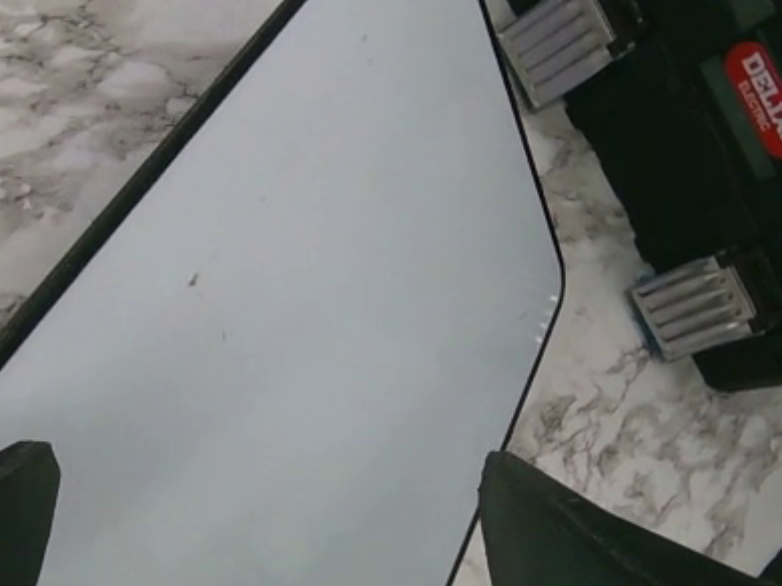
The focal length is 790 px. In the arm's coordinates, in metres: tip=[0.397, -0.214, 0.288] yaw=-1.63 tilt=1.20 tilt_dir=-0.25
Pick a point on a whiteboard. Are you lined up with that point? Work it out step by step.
Whiteboard: at (275, 382)
Where the gripper would land if it went straight down: (122, 517)
Gap right in the image ≈ 0.068 m
Gap up in the image ≈ 0.058 m
Image right, in the arm's axes = (cos(yaw), sin(yaw)) = (cos(-1.63), sin(-1.63)) = (-0.059, -0.998)
Image up, in the arm's axes = (-sin(yaw), cos(yaw)) = (0.998, -0.059)
Move = gap right × image right + gap up × image up = 0.068 × (-0.059, -0.998) + 0.058 × (0.998, -0.059) = (0.054, -0.071) m
New position = tip + move = (0.397, -0.214) + (0.054, -0.071) = (0.451, -0.285) m
Distance to move = √(0.054² + (-0.071)²) = 0.089 m
Lined up (within 0.02 m)? 0.089 ≥ 0.02, so no
